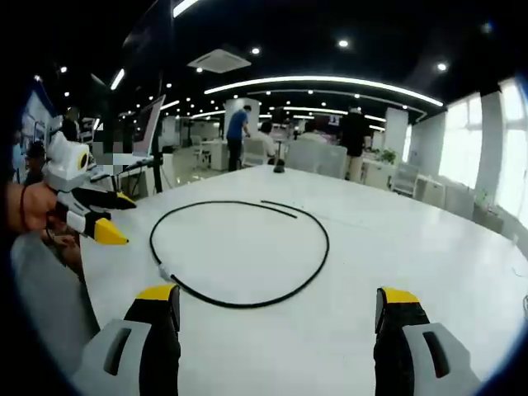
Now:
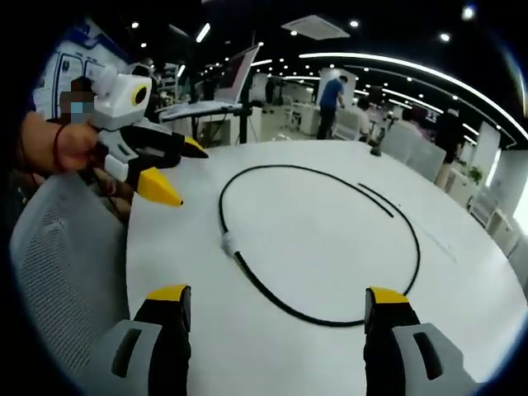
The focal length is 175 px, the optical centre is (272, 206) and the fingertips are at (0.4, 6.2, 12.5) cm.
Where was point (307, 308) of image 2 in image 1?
[239, 299]
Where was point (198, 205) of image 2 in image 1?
[133, 247]
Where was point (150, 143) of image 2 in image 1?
[92, 202]
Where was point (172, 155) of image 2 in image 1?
[110, 209]
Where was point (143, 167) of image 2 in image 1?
[97, 217]
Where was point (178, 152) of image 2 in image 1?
[114, 206]
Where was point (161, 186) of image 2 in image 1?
[111, 231]
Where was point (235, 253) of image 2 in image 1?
[171, 276]
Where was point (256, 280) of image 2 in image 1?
[192, 291]
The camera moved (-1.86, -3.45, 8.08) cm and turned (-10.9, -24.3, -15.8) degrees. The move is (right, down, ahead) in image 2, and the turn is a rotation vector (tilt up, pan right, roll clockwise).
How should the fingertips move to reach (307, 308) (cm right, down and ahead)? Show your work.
Same point in image 1: (239, 299)
Lens distortion: too large to triangulate
Estimated depth ~ 17.8 cm
Right of the camera ~ 4.1 cm
Down from the camera ~ 12.1 cm
Offset = (right, down, depth) - fingertips = (4.1, 12.1, 17.8) - (0.4, 6.2, 12.5) = (3.7, 5.9, 5.3) cm
Is that point where the fingertips would close? no
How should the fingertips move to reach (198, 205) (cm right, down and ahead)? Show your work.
Same point in image 1: (133, 247)
Lens distortion: too large to triangulate
Estimated depth ~ 31.1 cm
Right of the camera ~ -14.0 cm
Down from the camera ~ -0.2 cm
Offset = (right, down, depth) - fingertips = (-14.0, -0.2, 31.1) - (0.4, 6.2, 12.5) = (-14.4, -6.4, 18.6) cm
Is that point where the fingertips would close? no
